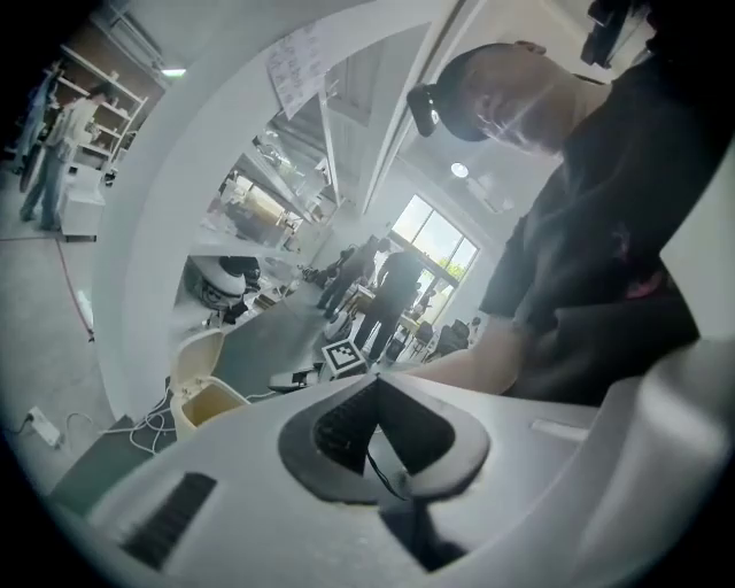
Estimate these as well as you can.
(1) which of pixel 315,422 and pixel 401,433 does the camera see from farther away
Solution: pixel 401,433
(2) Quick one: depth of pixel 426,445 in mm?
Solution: 64 mm
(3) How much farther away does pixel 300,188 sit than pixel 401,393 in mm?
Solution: 901 mm
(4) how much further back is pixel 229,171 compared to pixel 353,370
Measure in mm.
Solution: 68 mm
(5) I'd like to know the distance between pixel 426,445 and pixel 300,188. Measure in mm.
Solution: 1273 mm
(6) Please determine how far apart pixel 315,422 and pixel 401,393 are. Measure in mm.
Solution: 45 mm
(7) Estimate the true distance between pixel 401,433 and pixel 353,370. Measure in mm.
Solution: 232 mm
